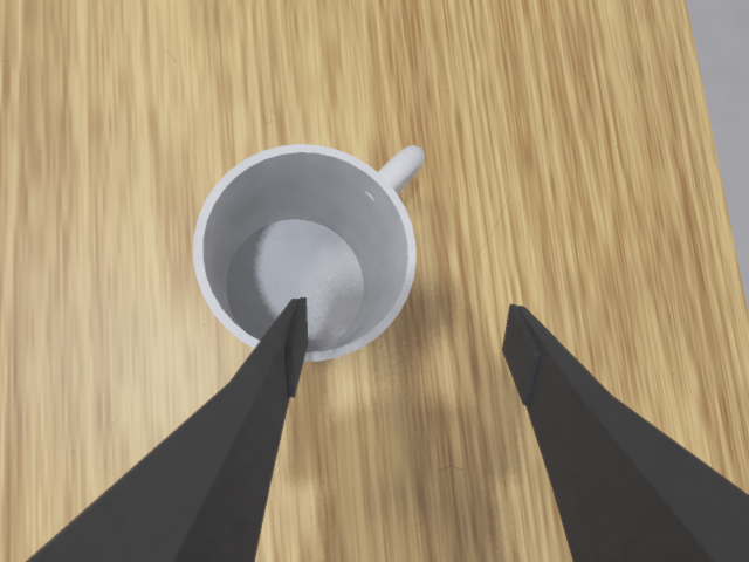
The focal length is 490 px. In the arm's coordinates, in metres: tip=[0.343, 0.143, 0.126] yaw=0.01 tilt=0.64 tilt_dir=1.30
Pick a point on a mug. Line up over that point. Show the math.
Mug: pixel (308, 245)
Spot straight below the gripper: (350, 337)
Error right in the image ≈ -0.025 m
Error up in the image ≈ 0.047 m
Image right, in the arm's axes = (cos(yaw), sin(yaw)) = (cos(0.01), sin(0.01)) = (1.000, 0.010)
Image up, in the arm's axes = (-sin(yaw), cos(yaw)) = (-0.010, 1.000)
Move = error right · image right + error up · image up = -0.025 · (1.000, 0.010) + 0.047 · (-0.010, 1.000) = (-0.025, 0.047) m
Goal = tip + move = (0.343, 0.143) + (-0.025, 0.047) = (0.318, 0.190) m
Length of the move = √((-0.025)² + 0.047²) = 0.053 m
Lined up already (within 0.02 m)? 0.053 ≥ 0.02, so no
